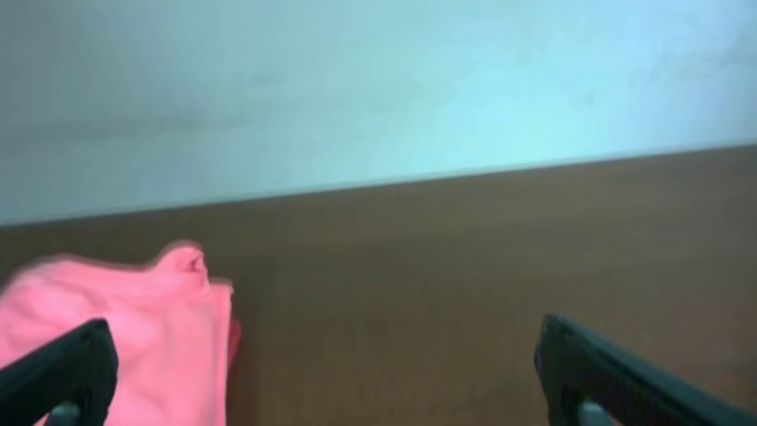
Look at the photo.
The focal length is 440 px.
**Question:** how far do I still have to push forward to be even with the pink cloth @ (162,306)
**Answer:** about 18.1 cm

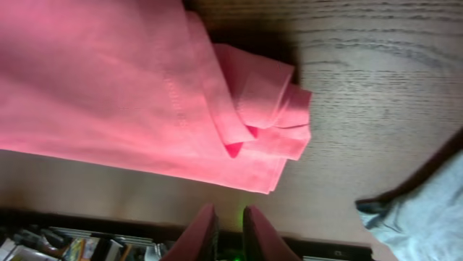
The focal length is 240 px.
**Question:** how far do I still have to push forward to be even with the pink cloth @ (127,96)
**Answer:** about 5.7 cm

